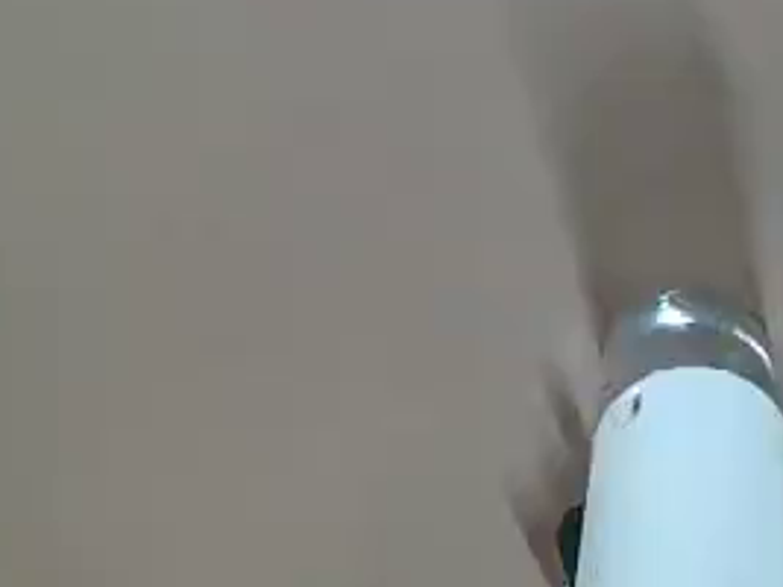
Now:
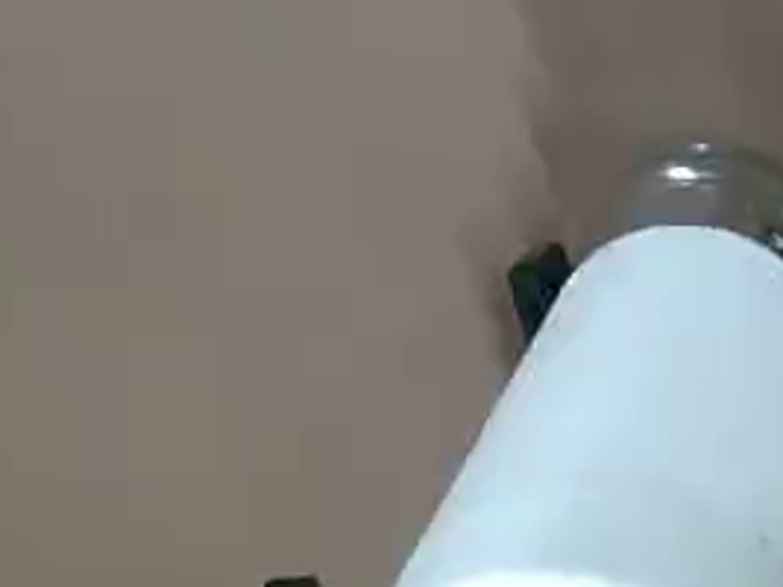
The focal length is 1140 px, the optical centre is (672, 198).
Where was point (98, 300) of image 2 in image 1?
[173, 405]
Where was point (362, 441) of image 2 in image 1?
[383, 511]
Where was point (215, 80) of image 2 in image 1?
[280, 239]
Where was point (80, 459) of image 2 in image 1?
[149, 531]
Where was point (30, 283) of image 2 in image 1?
[118, 392]
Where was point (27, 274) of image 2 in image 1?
[116, 386]
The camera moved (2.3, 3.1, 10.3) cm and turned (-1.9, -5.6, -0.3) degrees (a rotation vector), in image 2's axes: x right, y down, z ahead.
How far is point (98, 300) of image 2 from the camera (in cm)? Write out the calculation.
Match in image 1: (173, 405)
Lens distortion: small
Corrected for the turn = (173, 405) rotated by (1.9, 5.6, 0.3) degrees = (302, 357)
Parallax in x = 302 − 98 = 204 px
Pixels from centre = 302 − 672 = -370 px
Depth = (focal length × move right − pixels from centre × move ahead) / parallax = (1140 × 2.3 − (-370) × 10.3) / 204 = (2622 − (-3811)) / 204 = 6433 / 204 = 31.5 cm
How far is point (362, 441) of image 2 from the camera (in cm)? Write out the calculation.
Match in image 1: (383, 511)
Lens distortion: small
Corrected for the turn = (383, 511) rotated by (1.9, 5.6, 0.3) degrees = (500, 464)
Parallax in x = 500 − 362 = 138 px
Pixels from centre = 500 − 672 = -172 px
Depth = (focal length × move right − pixels from centre × move ahead) / parallax = (1140 × 2.3 − (-172) × 10.3) / 138 = (2622 − (-1771.6)) / 138 = 4393.6 / 138 = 31.8 cm
